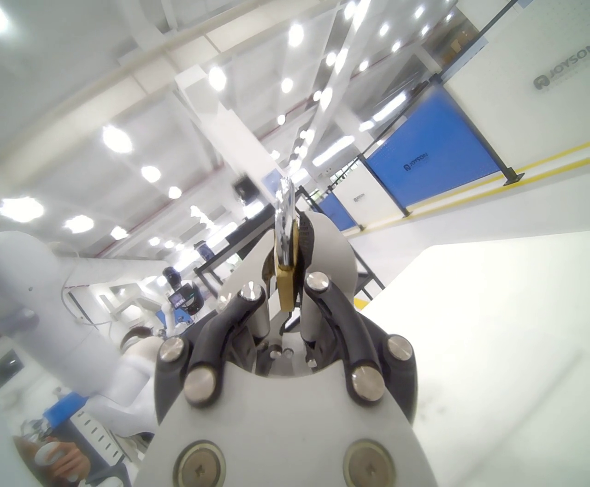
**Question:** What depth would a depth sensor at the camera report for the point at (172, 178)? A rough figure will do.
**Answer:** Maybe 13 ft.

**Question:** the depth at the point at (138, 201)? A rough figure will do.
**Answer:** 13 ft, roughly.

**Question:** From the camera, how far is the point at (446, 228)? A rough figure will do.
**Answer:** Somewhere near 7 ft.

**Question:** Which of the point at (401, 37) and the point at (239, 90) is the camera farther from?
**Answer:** My answer is the point at (401, 37).

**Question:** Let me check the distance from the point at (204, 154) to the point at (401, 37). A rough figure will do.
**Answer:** roughly 14 ft

